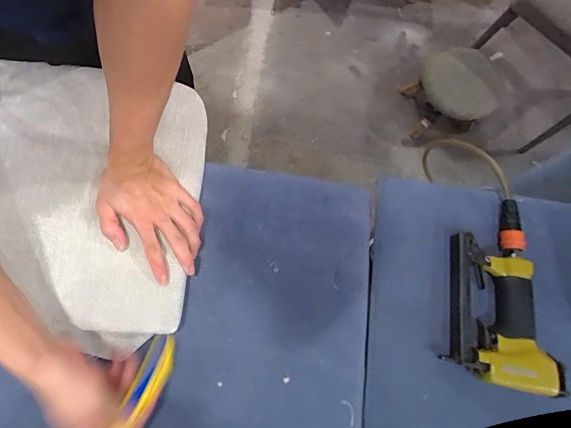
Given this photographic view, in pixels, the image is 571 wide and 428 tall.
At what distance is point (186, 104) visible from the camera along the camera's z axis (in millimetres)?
524

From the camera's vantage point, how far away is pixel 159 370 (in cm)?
40.6

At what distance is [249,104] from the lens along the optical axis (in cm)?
143.2

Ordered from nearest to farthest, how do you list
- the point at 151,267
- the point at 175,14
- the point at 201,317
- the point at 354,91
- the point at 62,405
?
the point at 175,14 < the point at 62,405 < the point at 151,267 < the point at 201,317 < the point at 354,91

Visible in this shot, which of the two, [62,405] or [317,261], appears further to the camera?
[317,261]

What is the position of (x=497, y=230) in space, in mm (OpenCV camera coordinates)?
(307, 24, 537)

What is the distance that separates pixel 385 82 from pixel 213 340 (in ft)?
4.857

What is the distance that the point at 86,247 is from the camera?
1.386 feet

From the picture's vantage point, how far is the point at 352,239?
1.758 feet

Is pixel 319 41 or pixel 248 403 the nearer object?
pixel 248 403

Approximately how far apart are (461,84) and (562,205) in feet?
2.983

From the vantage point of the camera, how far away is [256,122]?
1412 millimetres

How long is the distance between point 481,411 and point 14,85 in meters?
0.778

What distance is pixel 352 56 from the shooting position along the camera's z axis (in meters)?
1.574

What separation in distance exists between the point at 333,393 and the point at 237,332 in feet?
0.489

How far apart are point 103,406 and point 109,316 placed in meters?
0.102

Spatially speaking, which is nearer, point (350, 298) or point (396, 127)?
point (350, 298)

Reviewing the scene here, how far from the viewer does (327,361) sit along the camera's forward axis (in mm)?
475

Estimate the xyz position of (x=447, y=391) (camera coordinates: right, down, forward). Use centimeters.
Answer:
(20.4, 22.5, 46.1)

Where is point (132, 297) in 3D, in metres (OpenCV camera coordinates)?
(-0.197, 0.107, 0.421)

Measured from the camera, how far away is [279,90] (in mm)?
1487

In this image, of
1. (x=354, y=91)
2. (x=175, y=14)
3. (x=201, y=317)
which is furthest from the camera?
(x=354, y=91)

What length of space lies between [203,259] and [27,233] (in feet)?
0.766
